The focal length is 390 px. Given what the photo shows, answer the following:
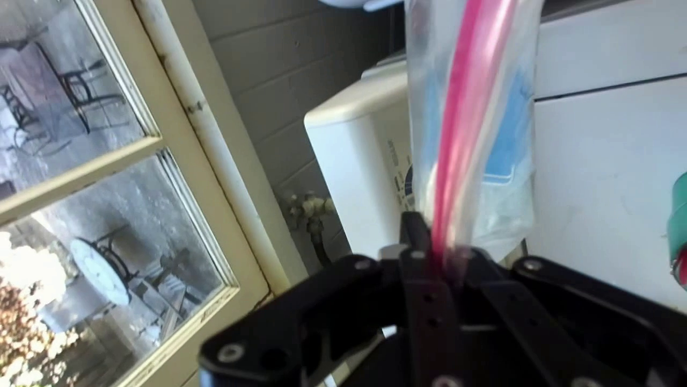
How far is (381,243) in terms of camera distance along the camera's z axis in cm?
49.2

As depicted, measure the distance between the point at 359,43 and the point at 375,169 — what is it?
1.698ft

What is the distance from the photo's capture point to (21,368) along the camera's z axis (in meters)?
0.48

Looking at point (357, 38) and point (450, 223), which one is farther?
point (357, 38)

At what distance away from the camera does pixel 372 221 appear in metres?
0.48

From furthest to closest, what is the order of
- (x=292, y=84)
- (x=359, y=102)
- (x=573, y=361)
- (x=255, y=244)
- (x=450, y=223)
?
(x=292, y=84)
(x=255, y=244)
(x=359, y=102)
(x=450, y=223)
(x=573, y=361)

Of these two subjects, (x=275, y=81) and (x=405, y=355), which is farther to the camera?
(x=275, y=81)

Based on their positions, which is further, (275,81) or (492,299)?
(275,81)

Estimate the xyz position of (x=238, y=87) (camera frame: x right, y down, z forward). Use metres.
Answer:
(-0.172, -0.171, 0.629)

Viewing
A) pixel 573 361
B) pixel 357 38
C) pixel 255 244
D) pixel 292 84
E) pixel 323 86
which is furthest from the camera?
pixel 357 38

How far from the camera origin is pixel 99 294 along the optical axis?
21.57 inches

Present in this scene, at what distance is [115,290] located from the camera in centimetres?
56.2

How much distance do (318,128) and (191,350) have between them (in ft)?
1.23

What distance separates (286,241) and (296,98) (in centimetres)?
26.8

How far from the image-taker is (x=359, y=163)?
0.45 meters

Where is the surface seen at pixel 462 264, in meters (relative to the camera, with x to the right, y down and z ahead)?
(0.036, 0.021, 0.122)

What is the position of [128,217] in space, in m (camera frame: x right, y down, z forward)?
(-0.312, 0.032, 0.565)

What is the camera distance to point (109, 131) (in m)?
0.52

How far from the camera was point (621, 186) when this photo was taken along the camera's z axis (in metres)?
0.47

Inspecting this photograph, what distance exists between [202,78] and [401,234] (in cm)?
47.3

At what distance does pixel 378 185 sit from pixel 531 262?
0.34 meters

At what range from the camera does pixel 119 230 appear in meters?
0.56

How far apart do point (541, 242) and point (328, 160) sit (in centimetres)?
34.3
